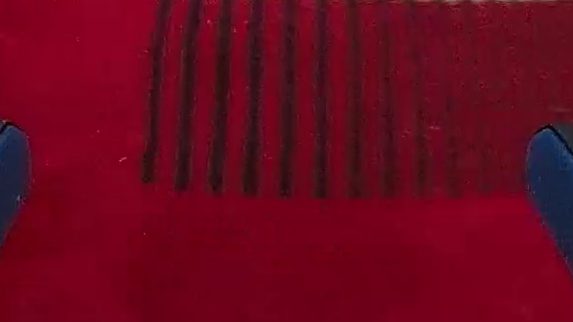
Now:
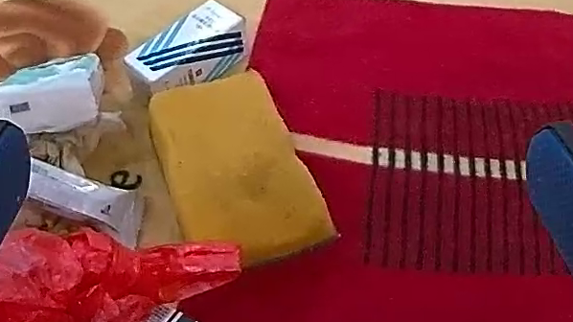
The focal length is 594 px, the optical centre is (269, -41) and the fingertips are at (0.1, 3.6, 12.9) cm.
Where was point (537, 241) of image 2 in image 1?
[468, 132]
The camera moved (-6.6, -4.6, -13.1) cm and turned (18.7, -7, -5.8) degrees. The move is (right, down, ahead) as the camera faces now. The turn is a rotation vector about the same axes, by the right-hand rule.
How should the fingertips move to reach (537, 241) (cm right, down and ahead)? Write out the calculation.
Match in image 1: (468, 132)
Lens distortion: too large to triangulate
Depth ≈ 24.4 cm
Right of the camera ≈ 13.0 cm
Down from the camera ≈ 13.7 cm
Offset = (right, down, depth) - fingertips = (13.0, 13.7, 24.4) - (0.1, 3.6, 12.9) = (12.9, 10.1, 11.5) cm
Between the fingers? no
